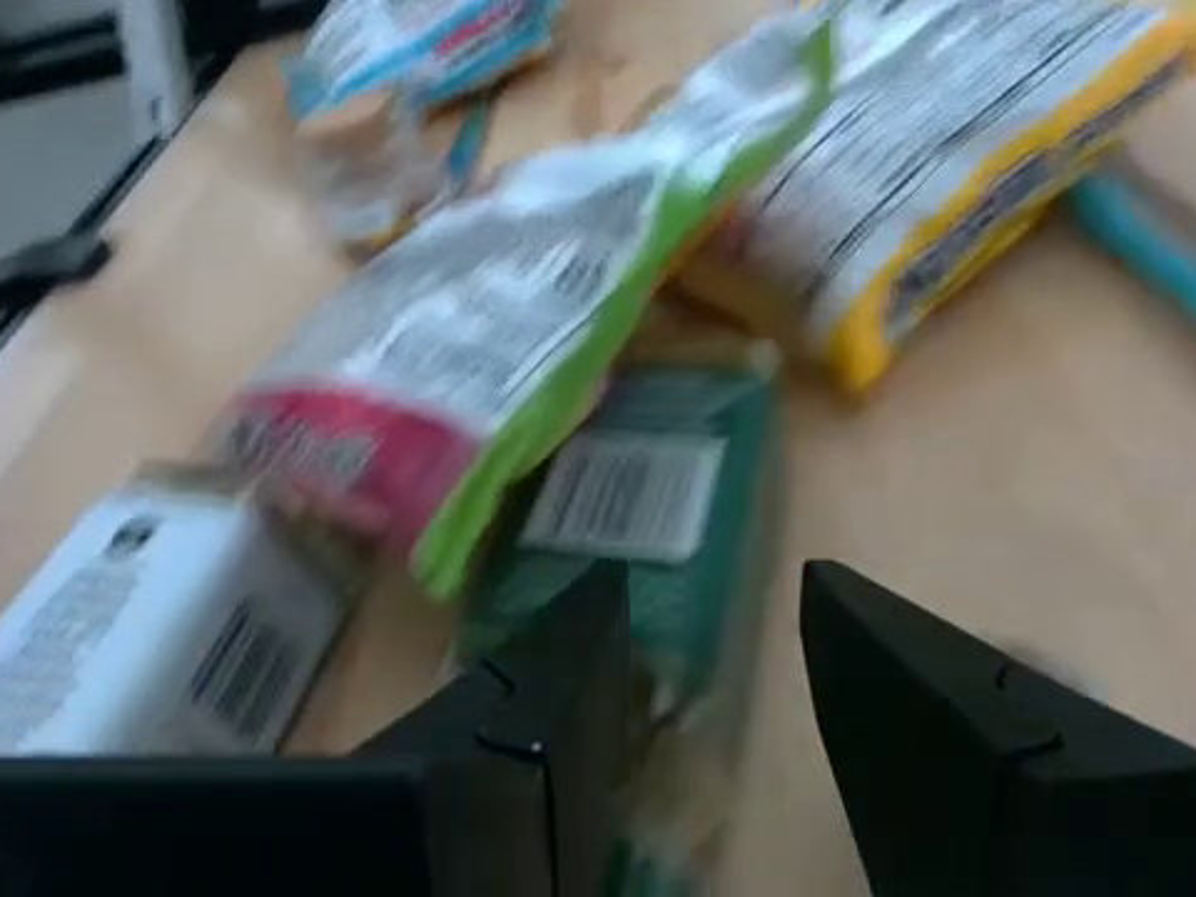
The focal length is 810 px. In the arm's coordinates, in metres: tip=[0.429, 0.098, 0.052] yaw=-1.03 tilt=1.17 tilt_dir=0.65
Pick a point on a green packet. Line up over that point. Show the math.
Green packet: at (644, 509)
Spot straight below the gripper: (727, 636)
Offset right in the image ≈ -0.011 m
Offset up in the image ≈ 0.022 m
Image right, in the arm's axes = (cos(yaw), sin(yaw)) = (cos(-1.03), sin(-1.03)) = (0.515, -0.857)
Image up, in the arm's axes = (-sin(yaw), cos(yaw)) = (0.857, 0.515)
Move = offset right · image right + offset up · image up = -0.011 · (0.515, -0.857) + 0.022 · (0.857, 0.515) = (0.013, 0.021) m
Goal = tip + move = (0.429, 0.098) + (0.013, 0.021) = (0.442, 0.119) m
Distance to move = √(0.013² + 0.021²) = 0.025 m
Already lined up (within 0.02 m)? 0.025 ≥ 0.02, so no
